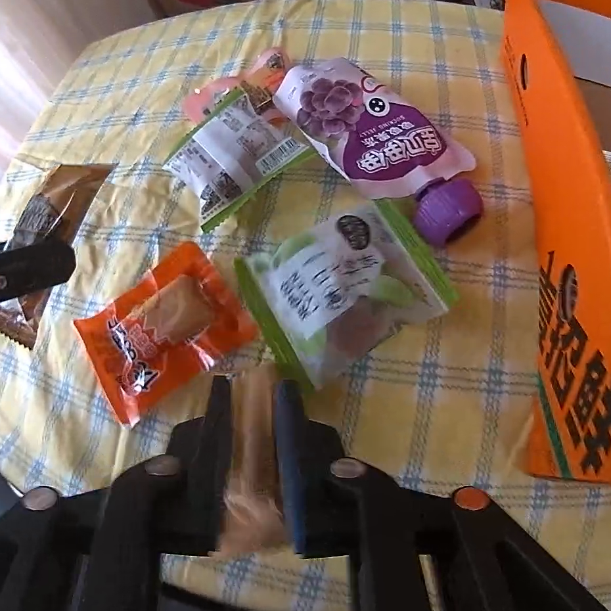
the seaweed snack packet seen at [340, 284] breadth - 0.053 metres
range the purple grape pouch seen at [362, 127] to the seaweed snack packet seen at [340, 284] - 0.084 metres
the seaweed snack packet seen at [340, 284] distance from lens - 0.150 metres
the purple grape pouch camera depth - 0.181 metres
